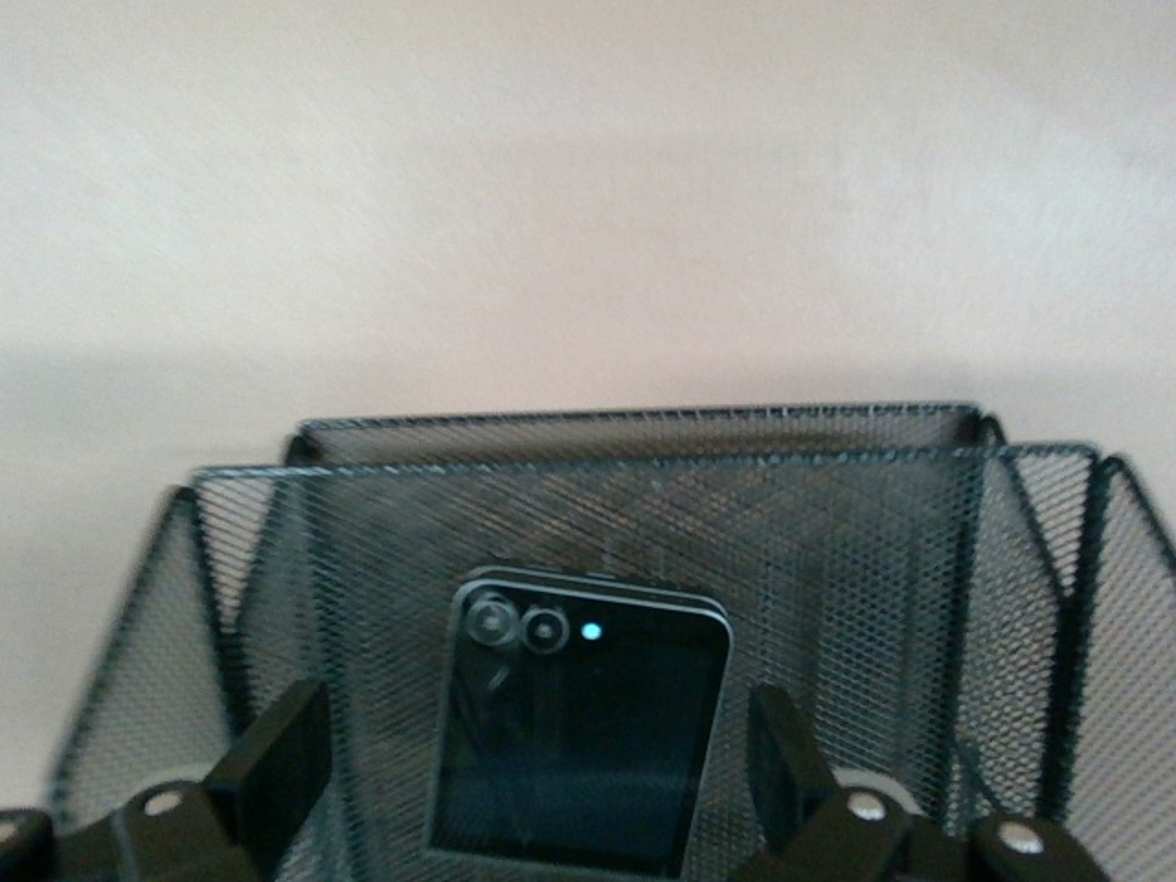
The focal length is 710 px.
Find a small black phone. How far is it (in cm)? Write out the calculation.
Pixel: (585, 675)
Edges: (443, 706), (710, 733)
Size in pixels = √((710 − 443)² + (733 − 706)²) = 268 px
Actual size ≈ 7.0 cm
Depth = focal length × actual size / size in pixels = 710 × 7.0 / 268 = 18.5 cm
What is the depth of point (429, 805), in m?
0.189
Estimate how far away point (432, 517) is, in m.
0.255
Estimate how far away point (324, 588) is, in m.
0.260
